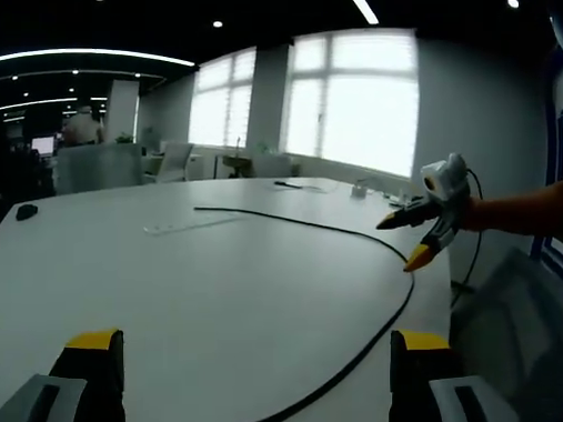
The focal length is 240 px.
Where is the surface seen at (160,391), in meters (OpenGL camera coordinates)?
(-0.103, -0.159, -0.140)

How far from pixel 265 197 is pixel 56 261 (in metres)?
0.820

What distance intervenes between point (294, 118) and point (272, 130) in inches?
14.95

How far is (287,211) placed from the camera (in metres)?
0.802

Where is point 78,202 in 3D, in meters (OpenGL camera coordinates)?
(-0.703, 0.046, -0.594)

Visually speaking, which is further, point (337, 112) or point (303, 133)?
point (303, 133)

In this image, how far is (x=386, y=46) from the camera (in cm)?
205.1

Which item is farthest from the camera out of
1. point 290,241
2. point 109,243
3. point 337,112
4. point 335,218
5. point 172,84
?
point 172,84

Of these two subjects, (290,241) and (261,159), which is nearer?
(290,241)

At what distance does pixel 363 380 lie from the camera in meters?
0.189

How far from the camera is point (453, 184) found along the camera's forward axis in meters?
0.290

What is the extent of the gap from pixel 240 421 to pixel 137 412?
0.089 meters

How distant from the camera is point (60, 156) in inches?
26.56

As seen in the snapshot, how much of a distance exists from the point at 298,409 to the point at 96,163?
1149 mm

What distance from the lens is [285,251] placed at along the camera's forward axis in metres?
0.485

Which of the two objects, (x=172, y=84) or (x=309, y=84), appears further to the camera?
(x=172, y=84)

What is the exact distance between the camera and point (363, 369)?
0.205 metres

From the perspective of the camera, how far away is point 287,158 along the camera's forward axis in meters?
3.090

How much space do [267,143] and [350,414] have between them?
3.389 meters

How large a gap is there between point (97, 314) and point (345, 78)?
9.980ft

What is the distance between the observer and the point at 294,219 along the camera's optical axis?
0.731 metres

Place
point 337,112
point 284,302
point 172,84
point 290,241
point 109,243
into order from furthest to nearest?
point 172,84 → point 337,112 → point 290,241 → point 109,243 → point 284,302

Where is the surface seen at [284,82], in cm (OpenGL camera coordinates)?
(8.8, 182.5, -299.5)
